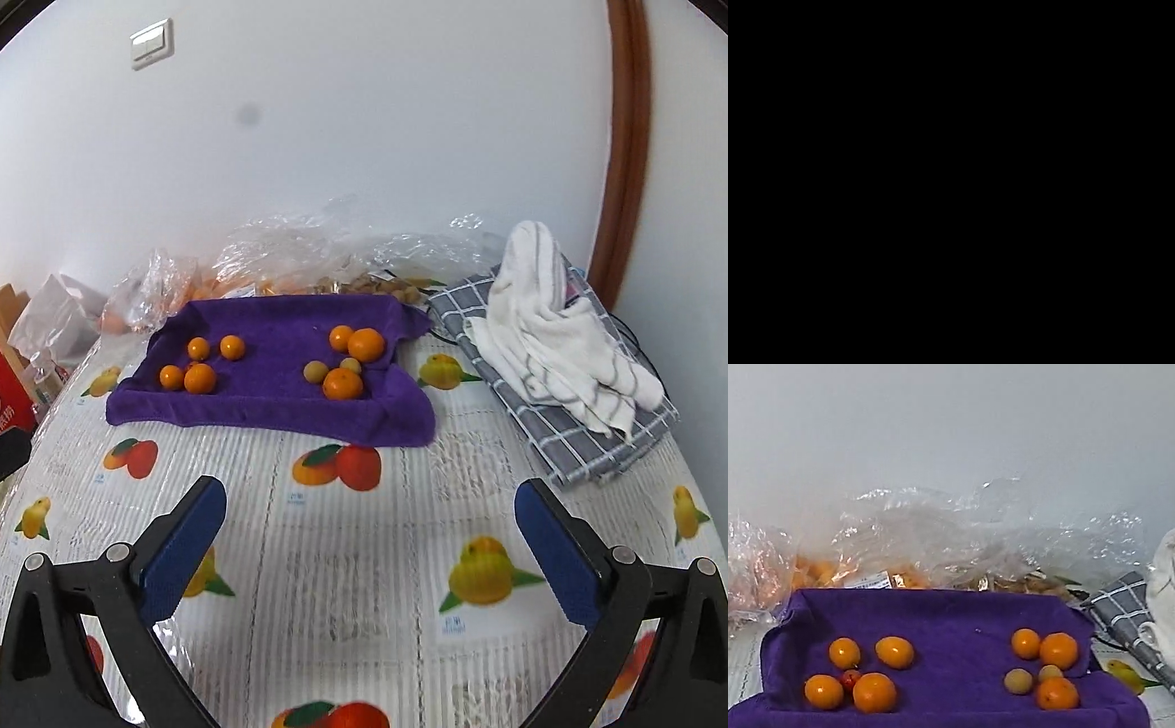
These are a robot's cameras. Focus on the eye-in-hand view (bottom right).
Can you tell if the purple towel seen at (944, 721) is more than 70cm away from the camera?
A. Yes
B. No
B.
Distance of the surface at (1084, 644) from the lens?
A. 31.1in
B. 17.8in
B.
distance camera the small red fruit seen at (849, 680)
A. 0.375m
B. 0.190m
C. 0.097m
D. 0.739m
A.
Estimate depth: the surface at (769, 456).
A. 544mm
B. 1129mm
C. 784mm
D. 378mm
A.
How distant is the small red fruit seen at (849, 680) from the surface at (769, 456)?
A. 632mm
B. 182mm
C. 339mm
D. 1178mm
C.
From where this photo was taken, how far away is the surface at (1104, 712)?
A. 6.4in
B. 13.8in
B.
